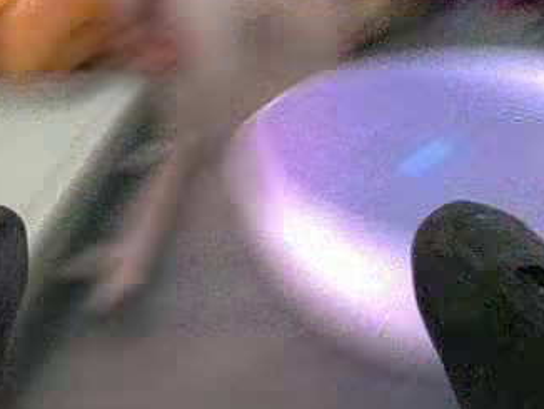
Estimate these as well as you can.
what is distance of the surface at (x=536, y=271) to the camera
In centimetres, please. Depth: 8.0 centimetres.
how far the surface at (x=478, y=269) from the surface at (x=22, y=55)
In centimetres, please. Roughly 38.6 centimetres in a straight line.
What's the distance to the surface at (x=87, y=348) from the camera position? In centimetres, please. Roughly 22.8 centimetres from the viewpoint.
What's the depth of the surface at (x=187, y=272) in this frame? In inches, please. Somewhere near 10.2 inches.
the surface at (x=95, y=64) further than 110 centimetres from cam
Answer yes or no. no
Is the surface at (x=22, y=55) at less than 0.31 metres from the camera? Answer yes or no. no
